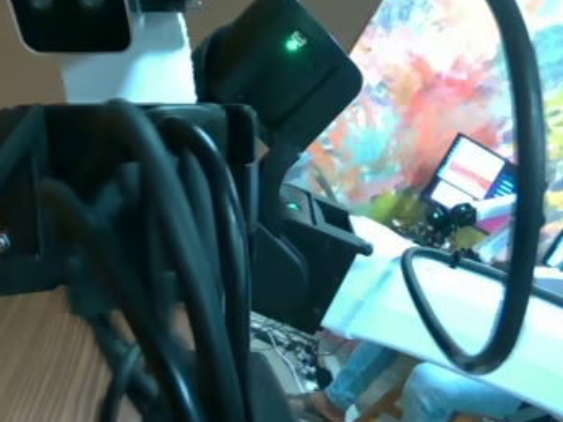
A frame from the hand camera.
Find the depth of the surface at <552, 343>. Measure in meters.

roughly 0.303m

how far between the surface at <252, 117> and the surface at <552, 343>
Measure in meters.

roughly 0.218m

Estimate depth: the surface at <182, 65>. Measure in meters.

roughly 0.187m

